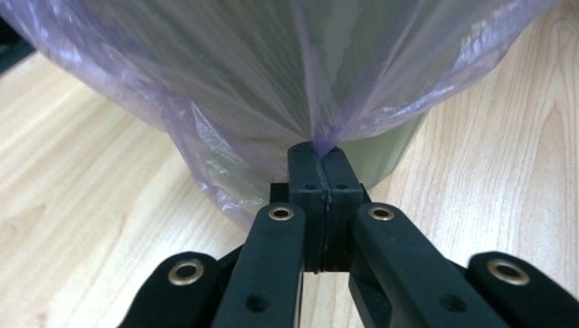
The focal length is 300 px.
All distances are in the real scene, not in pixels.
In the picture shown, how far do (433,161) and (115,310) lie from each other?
0.207 m

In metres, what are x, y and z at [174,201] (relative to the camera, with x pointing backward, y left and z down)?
(-0.194, 0.076, 0.024)

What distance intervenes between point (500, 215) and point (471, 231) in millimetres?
21

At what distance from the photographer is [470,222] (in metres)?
0.166

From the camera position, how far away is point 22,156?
23.3 cm

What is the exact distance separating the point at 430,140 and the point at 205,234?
160 millimetres

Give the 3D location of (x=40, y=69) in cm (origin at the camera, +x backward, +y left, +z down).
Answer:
(-30.4, 25.8, -9.9)

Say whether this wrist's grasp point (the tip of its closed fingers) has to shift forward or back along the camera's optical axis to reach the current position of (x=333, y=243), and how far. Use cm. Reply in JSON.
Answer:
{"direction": "back", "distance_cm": 2.4}

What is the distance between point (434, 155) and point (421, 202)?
1.51 inches

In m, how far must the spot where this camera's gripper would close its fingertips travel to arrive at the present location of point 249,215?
0.084

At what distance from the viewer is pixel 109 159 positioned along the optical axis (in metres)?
0.221

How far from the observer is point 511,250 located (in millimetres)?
155

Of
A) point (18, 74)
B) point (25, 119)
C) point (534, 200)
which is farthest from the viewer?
point (18, 74)

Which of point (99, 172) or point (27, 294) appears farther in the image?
point (99, 172)

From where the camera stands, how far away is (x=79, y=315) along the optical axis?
0.159 metres

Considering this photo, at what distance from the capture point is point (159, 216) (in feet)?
0.619

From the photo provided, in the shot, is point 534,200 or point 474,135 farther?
point 474,135

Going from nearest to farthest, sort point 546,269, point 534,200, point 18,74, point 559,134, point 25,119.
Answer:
point 546,269
point 534,200
point 559,134
point 25,119
point 18,74

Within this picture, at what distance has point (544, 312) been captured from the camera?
0.048 meters

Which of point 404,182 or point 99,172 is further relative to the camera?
point 99,172

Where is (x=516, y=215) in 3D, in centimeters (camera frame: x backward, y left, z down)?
(-16.6, -12.9, 2.9)

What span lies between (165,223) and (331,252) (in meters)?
0.133

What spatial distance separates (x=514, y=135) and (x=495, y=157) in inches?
0.99

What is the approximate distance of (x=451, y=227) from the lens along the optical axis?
16.6cm

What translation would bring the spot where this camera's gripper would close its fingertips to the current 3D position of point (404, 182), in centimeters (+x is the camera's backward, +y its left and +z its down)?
(-7.4, -6.2, 0.9)

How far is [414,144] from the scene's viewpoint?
0.201 meters

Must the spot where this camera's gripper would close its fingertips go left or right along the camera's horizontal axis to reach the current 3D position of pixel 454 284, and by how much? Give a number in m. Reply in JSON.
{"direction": "right", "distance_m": 0.019}
